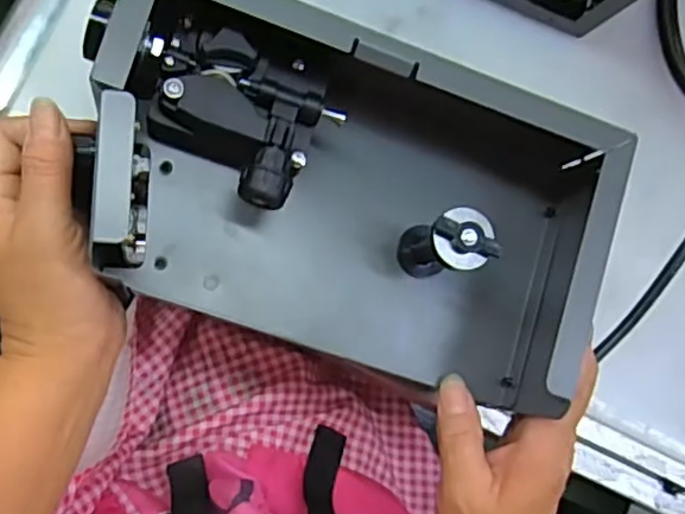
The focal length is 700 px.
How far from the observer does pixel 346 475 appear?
502mm

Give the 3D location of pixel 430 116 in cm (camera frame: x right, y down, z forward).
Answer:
(4.9, -8.0, 40.9)

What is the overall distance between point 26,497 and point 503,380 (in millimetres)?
251

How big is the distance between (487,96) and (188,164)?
0.503ft

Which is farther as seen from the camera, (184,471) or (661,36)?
(661,36)

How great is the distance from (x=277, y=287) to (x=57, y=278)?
11.4cm

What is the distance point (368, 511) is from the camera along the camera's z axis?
489 millimetres

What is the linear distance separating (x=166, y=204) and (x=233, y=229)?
0.120 ft

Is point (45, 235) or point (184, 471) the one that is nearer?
point (45, 235)

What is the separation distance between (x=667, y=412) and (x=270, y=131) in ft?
1.25

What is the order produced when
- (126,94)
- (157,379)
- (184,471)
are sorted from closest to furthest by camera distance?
(126,94) → (184,471) → (157,379)

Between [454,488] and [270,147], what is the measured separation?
19.5 cm

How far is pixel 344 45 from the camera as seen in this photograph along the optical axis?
0.33 metres

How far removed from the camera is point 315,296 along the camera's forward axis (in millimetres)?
379

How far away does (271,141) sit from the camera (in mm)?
334

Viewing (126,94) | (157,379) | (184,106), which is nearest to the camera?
(126,94)

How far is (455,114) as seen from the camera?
414mm

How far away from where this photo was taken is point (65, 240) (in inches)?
12.16

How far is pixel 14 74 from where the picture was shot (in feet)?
1.48

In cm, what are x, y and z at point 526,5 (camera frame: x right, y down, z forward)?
(12.8, -17.7, 51.4)

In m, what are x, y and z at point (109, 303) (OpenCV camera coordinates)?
(-0.116, 0.023, 0.341)

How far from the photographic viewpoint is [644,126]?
0.53 metres

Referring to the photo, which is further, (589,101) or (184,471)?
(589,101)
